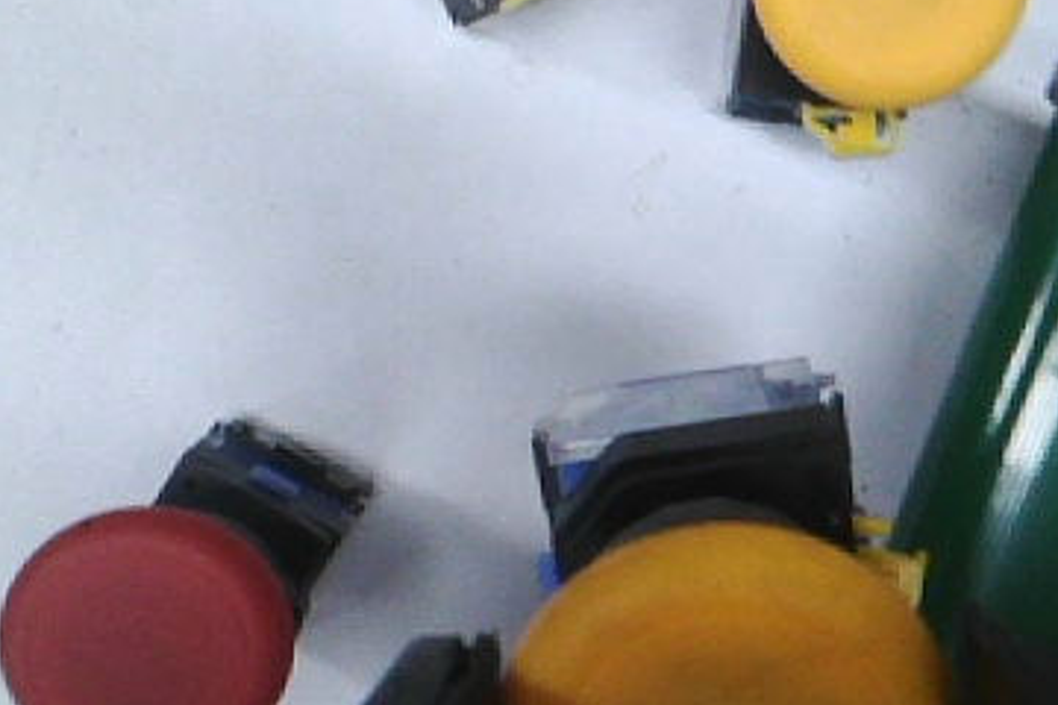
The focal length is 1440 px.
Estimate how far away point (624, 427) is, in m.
0.152
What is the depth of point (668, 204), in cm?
27.0
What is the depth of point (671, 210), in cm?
27.0
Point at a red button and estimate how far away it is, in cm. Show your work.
Location: (145, 630)
Opposite edges: (1, 640), (292, 640)
Apparent size = 292 - 1 = 291 px
Real size ~ 3.8 cm
Depth = focal length * real size / apparent size = 1440 * 3.8 / 291 = 18.8 cm
